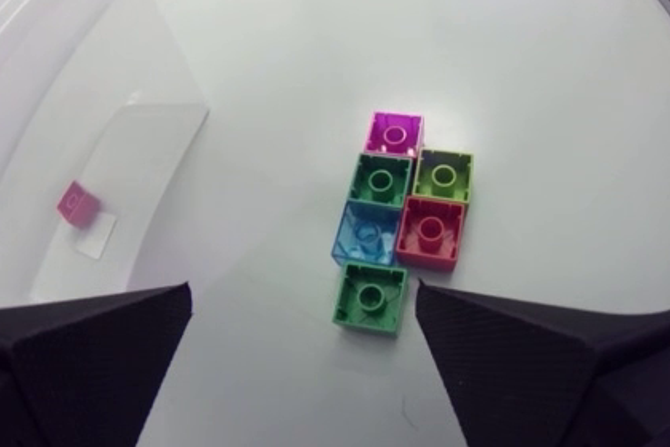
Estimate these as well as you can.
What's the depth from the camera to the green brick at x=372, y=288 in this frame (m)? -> 0.172 m
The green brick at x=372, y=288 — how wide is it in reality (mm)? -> 33 mm
